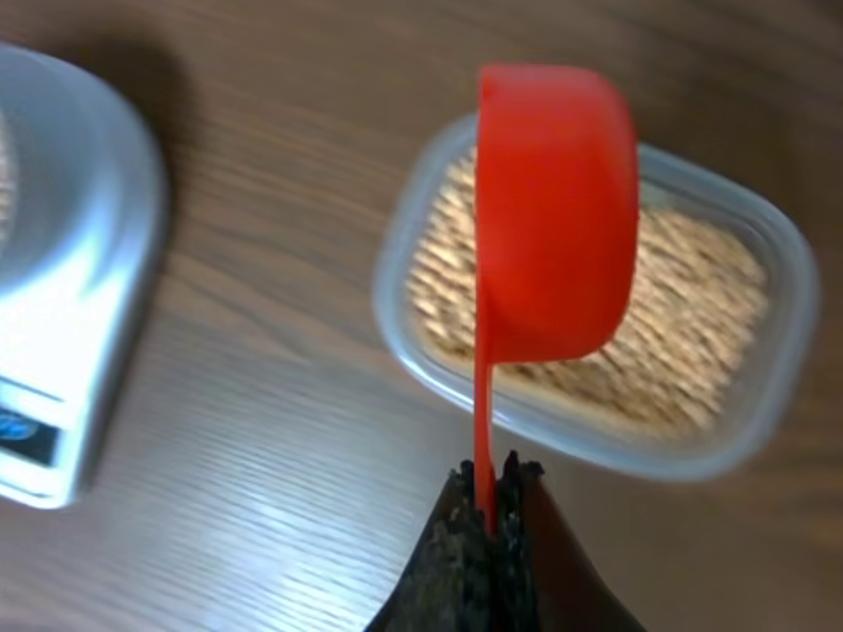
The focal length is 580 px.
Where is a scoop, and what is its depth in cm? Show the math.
Pixel: (556, 162)
Opposite edges: (477, 297), (628, 299)
Apparent span = √((628 − 477)² + (299 − 297)²) = 151 px
Physical span ≈ 2.6 cm
Depth = focal length × physical span / apparent span = 580 × 2.6 / 151 = 10.0 cm
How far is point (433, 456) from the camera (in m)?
0.297
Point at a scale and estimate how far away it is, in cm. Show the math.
Pixel: (22, 353)
Opposite edges: (23, 503), (54, 59)
Apparent span = √((54 − 23)² + (503 − 59)²) = 445 px
Physical span ≈ 22.5 cm
Depth = focal length × physical span / apparent span = 580 × 22.5 / 445 = 29.3 cm
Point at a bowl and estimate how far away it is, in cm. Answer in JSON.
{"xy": [710, 198], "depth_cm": 22.8}
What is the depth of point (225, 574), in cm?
30.4
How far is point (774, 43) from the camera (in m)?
0.290
